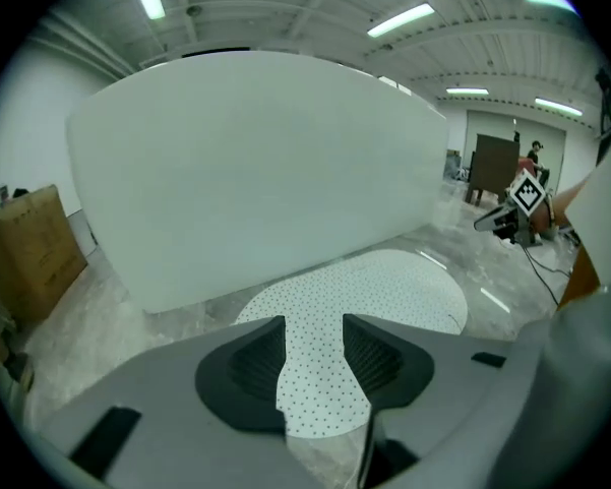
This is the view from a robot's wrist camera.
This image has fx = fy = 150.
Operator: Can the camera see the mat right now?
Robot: yes
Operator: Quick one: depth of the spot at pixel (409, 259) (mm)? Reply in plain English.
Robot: Estimated at 458mm.
